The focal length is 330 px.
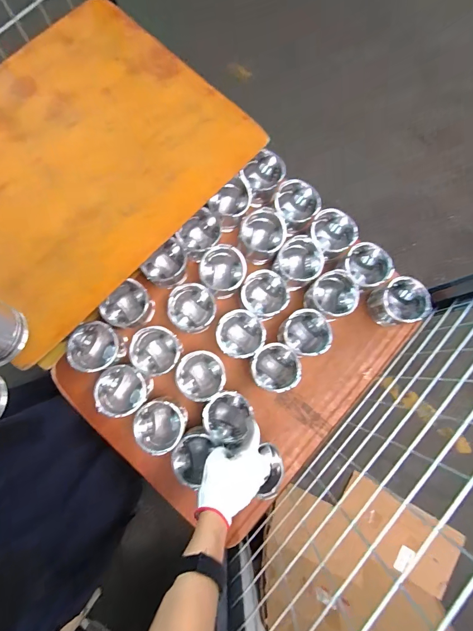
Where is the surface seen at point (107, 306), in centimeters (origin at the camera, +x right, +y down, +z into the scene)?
(-24.9, -1.8, 63.0)

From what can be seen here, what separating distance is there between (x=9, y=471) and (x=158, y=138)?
2.024ft

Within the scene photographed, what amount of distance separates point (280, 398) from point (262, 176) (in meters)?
0.481

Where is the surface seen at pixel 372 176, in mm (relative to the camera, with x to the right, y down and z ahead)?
(769, -781, 1841)

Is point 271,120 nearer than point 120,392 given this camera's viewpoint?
No

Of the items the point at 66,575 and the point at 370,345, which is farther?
the point at 370,345

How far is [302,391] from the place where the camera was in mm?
688

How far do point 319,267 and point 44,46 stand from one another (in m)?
0.742

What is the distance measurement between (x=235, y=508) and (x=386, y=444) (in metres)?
0.253

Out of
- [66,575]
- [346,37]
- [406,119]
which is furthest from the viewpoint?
[406,119]

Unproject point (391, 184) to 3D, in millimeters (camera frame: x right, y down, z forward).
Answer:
(866, -731, 1826)

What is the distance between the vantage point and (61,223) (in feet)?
2.011

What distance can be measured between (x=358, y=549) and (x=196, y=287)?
997 millimetres

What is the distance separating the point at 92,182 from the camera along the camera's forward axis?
2.097ft

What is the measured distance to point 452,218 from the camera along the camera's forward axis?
4.742 ft

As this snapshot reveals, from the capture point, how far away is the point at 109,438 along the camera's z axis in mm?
666

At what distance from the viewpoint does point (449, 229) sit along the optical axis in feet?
4.707

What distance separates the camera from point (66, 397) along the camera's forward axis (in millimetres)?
666

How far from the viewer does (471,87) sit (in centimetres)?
151.9

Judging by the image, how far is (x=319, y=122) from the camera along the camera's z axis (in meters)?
1.632

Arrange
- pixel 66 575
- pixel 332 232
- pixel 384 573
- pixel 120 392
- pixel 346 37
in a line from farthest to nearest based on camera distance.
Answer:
1. pixel 346 37
2. pixel 384 573
3. pixel 332 232
4. pixel 120 392
5. pixel 66 575

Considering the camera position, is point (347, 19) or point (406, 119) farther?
point (406, 119)

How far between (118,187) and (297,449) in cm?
62.9
